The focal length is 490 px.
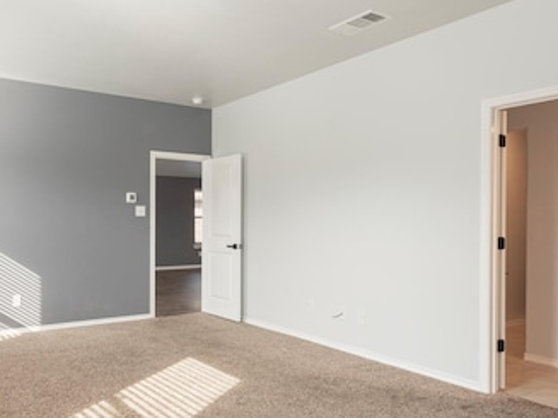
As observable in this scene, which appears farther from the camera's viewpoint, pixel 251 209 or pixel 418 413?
pixel 251 209

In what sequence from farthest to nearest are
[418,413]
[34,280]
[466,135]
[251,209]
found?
1. [251,209]
2. [34,280]
3. [466,135]
4. [418,413]

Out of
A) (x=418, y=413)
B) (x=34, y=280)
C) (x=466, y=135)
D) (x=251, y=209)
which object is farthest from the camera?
(x=251, y=209)

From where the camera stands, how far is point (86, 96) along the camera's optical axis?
17.9ft

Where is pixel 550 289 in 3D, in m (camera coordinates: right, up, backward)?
(2.35, -0.73, -4.83)

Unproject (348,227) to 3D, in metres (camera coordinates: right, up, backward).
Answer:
(0.61, -0.18, -4.76)

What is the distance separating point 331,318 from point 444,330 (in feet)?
3.78

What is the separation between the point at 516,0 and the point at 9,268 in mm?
5021

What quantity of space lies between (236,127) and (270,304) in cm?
224

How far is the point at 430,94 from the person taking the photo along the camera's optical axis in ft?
13.7

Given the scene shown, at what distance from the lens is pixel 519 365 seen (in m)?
4.68

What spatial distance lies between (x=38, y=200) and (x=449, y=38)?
4220 mm

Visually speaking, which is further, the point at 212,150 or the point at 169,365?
the point at 212,150

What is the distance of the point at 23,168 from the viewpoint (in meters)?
4.94

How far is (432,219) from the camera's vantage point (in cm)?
413

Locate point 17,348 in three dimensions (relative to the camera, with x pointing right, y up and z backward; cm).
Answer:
(-250, -134, -427)

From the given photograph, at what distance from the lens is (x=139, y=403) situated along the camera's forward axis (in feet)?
10.4

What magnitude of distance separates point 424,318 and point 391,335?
36cm

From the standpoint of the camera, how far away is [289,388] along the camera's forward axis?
362cm

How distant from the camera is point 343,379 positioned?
12.8 feet

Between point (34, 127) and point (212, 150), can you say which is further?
point (212, 150)

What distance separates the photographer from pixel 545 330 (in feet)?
15.9

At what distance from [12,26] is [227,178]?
3.11 metres
